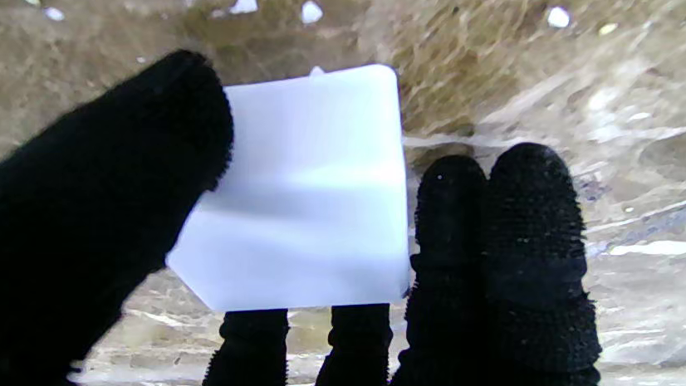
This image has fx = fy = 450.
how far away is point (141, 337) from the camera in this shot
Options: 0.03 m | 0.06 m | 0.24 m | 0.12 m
0.24 m
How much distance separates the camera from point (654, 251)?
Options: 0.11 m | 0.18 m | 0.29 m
0.18 m
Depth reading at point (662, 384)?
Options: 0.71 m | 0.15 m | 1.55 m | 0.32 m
0.32 m
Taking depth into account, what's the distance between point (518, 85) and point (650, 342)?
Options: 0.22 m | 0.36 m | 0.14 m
0.22 m
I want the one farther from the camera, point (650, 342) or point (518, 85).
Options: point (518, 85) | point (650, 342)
point (650, 342)
